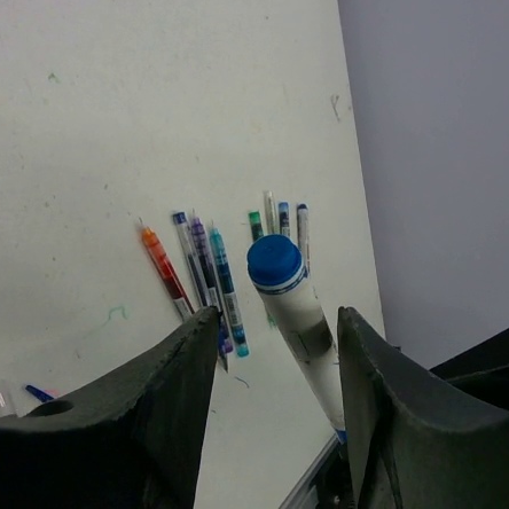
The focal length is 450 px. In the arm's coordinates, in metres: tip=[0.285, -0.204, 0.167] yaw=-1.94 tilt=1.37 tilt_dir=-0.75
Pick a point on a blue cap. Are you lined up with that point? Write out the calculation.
Blue cap: pixel (274, 257)
Where the gripper would land if lowered straight down: (2, 331)
Error right in the picture ≈ -0.028 m (measured parallel to the ground, though from here the point appears right of the landing spot)
Error up in the picture ≈ 0.011 m
Picture right, in the arm's axes = (cos(yaw), sin(yaw)) = (cos(-1.94), sin(-1.94)) = (-0.361, -0.933)
Picture up, in the arm's axes = (-sin(yaw), cos(yaw)) = (0.933, -0.361)
Move = error right × picture right + error up × picture up = -0.028 × (-0.361, -0.933) + 0.011 × (0.933, -0.361) = (0.020, 0.022) m
Goal = tip + move = (0.285, -0.204) + (0.020, 0.022) = (0.305, -0.182) m
Distance to move = √(0.020² + 0.022²) = 0.030 m
Lined up (within 0.02 m)? 0.030 ≥ 0.02, so no
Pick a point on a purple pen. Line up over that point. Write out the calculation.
Purple pen: pixel (198, 230)
Where the gripper would land if lowered straight down: (2, 331)
Error right in the picture ≈ 0.133 m
Error up in the picture ≈ 0.091 m
Picture right, in the arm's axes = (cos(yaw), sin(yaw)) = (cos(-1.94), sin(-1.94)) = (-0.361, -0.933)
Picture up, in the arm's axes = (-sin(yaw), cos(yaw)) = (0.933, -0.361)
Move = error right × picture right + error up × picture up = 0.133 × (-0.361, -0.933) + 0.091 × (0.933, -0.361) = (0.037, -0.157) m
Goal = tip + move = (0.285, -0.204) + (0.037, -0.157) = (0.322, -0.361) m
Distance to move = √(0.037² + (-0.157)²) = 0.161 m
Lined up already (within 0.02 m)? 0.161 ≥ 0.02, so no
